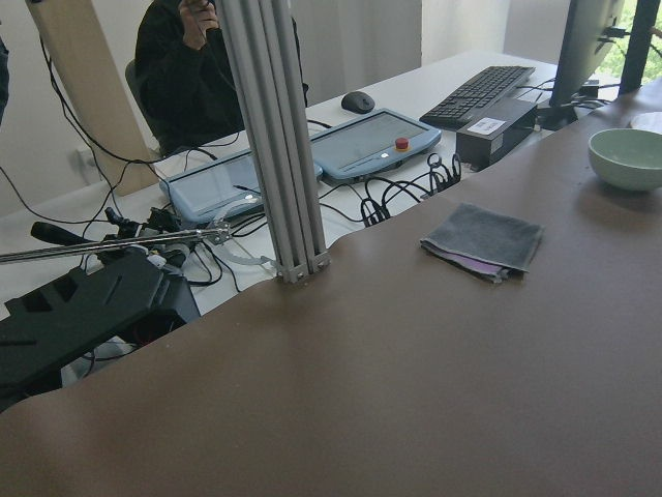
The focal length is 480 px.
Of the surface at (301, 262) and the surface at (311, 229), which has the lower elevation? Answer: The surface at (301, 262).
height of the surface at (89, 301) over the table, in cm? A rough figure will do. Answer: About 2 centimeters.
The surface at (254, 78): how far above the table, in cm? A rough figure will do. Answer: About 26 centimeters.
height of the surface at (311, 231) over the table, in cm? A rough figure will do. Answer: About 6 centimeters.
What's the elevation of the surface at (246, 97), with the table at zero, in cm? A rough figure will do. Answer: About 24 centimeters.
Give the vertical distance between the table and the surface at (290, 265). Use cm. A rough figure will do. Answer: About 3 centimeters.
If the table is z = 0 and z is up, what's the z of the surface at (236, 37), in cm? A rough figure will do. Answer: About 30 centimeters.
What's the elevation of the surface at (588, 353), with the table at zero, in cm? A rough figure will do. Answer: About 0 centimeters.
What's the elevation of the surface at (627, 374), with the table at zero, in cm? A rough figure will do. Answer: About 0 centimeters.
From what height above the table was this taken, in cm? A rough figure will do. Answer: About 41 centimeters.
